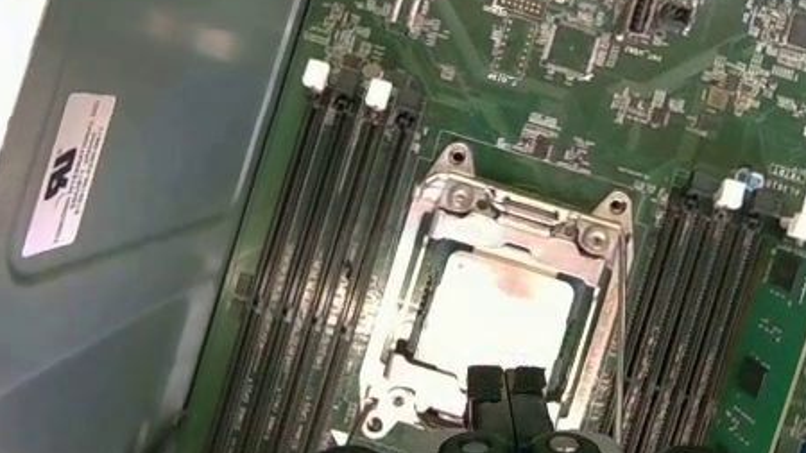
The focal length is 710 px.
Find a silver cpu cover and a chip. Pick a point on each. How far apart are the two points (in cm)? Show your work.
Silver cpu cover: pixel (507, 278), depth ≈ 22.9 cm
Chip: pixel (805, 31), depth ≈ 23.7 cm
Offset across the image ≈ 12.9 cm
Depth offset = 23.7 - 22.9 = 0.8 cm
Distance = √(offset across the image² + depth offset²) = √(12.9² + 0.8²) = 12.9 cm
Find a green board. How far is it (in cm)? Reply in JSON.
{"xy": [742, 81], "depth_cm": 23.7}
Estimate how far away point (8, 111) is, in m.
0.09
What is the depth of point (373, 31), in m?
0.24
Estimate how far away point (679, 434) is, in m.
0.23
